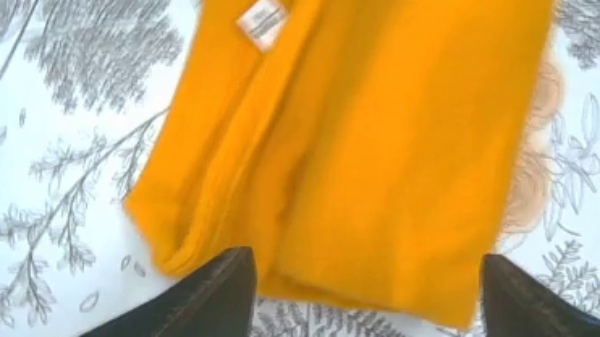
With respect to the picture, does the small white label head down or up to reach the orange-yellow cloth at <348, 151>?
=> down
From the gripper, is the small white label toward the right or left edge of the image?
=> left
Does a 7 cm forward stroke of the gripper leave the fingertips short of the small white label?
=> yes
